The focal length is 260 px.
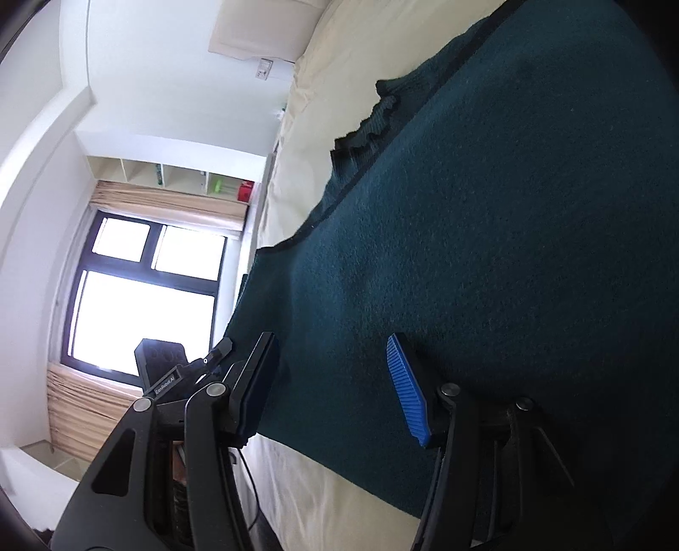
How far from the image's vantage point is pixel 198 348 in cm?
227.5

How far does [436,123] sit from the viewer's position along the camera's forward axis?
0.411 feet

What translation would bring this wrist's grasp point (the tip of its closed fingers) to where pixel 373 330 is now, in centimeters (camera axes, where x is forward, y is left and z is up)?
(2.2, -2.1, 0.3)

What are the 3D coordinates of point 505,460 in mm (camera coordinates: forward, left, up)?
(49, -48, -53)

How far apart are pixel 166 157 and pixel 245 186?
86.2 cm

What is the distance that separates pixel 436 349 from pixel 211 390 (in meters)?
0.092

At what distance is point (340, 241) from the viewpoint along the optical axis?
8.26 inches

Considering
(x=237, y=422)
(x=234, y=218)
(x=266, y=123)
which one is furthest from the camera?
(x=234, y=218)

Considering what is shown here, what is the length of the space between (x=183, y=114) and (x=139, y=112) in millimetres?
429

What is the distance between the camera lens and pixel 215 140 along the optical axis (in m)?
1.756

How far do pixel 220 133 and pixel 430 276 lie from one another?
219.1 cm

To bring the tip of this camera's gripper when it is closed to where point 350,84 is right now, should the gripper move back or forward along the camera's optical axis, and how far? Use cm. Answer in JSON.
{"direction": "forward", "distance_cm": 12.5}

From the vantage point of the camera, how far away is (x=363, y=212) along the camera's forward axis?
18.8 centimetres

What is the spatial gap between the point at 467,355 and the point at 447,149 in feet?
0.332

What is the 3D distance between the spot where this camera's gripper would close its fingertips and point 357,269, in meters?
0.067

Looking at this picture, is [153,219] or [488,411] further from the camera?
[153,219]

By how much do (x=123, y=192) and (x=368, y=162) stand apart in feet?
9.697

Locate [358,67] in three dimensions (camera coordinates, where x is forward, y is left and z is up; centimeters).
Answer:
(24.2, -2.7, 24.4)

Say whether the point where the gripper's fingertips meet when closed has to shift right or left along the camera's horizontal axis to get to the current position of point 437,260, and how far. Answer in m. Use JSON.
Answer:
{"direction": "right", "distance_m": 0.048}

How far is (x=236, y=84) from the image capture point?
1.551m

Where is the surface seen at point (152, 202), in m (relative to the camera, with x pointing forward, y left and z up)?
(2.127, 1.847, 0.720)

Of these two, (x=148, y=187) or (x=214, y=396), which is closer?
(x=214, y=396)

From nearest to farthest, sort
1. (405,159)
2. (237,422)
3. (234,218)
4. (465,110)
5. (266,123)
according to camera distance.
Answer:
(237,422) < (465,110) < (405,159) < (266,123) < (234,218)

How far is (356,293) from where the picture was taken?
175 millimetres

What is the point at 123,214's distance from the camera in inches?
81.30

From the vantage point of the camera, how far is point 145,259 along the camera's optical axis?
2.215 m

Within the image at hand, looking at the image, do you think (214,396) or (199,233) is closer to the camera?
(214,396)
